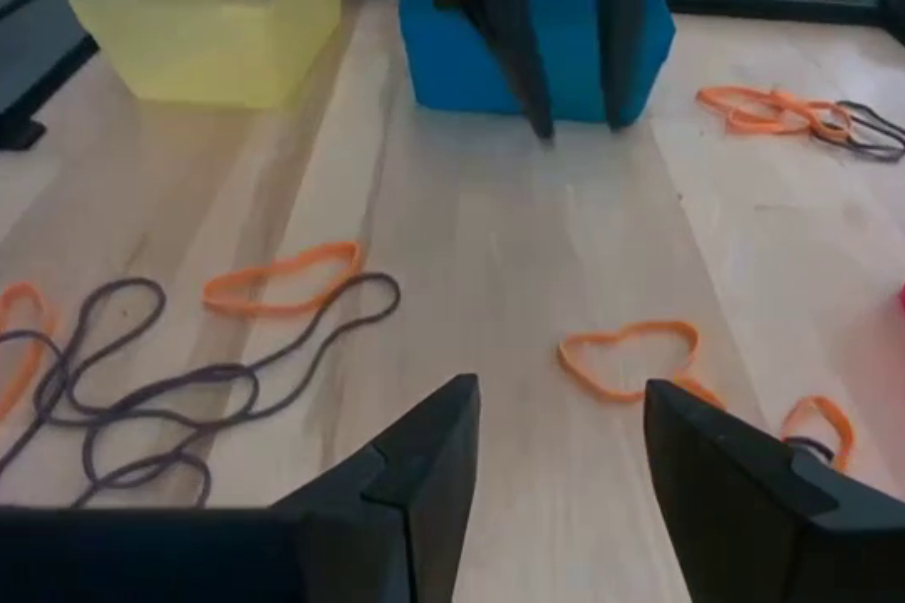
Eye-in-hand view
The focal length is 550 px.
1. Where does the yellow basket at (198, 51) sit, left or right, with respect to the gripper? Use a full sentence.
Horizontally, the yellow basket at (198, 51) is offset from the gripper to the left.
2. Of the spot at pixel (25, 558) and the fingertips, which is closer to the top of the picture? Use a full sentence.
The fingertips are nearer the top of the picture than the spot at pixel (25, 558).
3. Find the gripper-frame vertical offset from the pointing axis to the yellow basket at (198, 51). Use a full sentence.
The gripper's vertical error to the yellow basket at (198, 51), expressed in its own frame, is 0.086 meters up.
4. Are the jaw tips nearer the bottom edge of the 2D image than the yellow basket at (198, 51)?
Yes.
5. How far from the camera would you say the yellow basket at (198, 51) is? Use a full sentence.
Relative to the camera, the yellow basket at (198, 51) sits at a depth of 0.341 meters.
